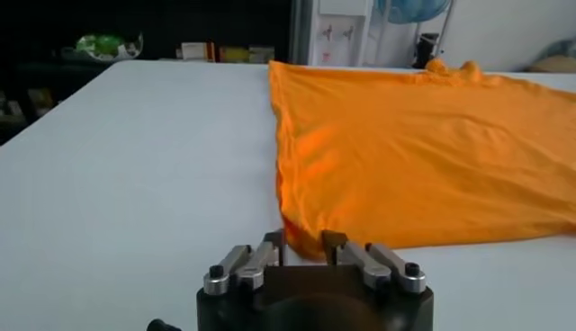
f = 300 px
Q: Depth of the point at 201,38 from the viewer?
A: The camera is 168 centimeters from the point at 201,38.
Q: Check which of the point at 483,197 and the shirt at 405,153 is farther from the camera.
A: The shirt at 405,153 is further.
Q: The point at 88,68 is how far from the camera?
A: It's 148 centimeters away.
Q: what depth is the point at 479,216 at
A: Roughly 26 centimeters from the viewpoint.
